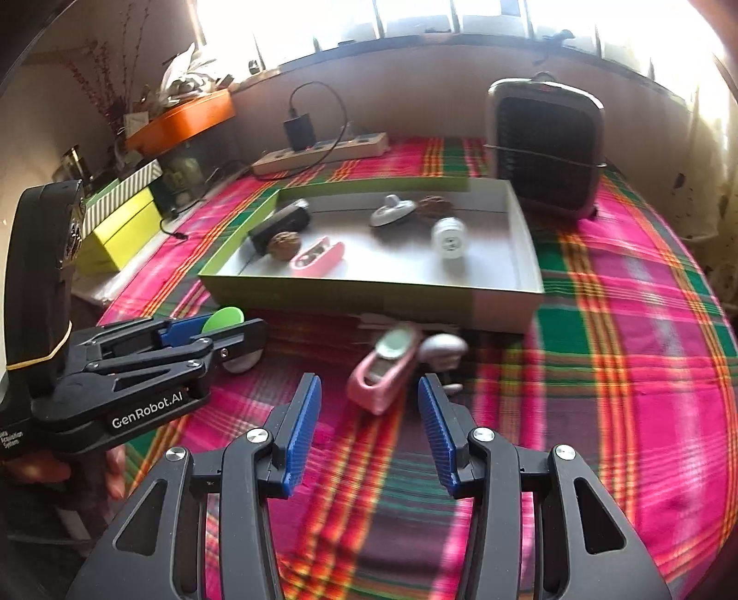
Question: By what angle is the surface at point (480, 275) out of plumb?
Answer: 89°

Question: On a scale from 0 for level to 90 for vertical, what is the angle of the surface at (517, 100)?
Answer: 78°

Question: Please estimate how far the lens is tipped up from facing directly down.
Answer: 45°

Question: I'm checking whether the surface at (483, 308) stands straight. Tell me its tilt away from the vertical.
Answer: 1°

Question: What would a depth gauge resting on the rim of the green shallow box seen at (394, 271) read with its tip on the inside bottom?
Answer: 3 centimetres

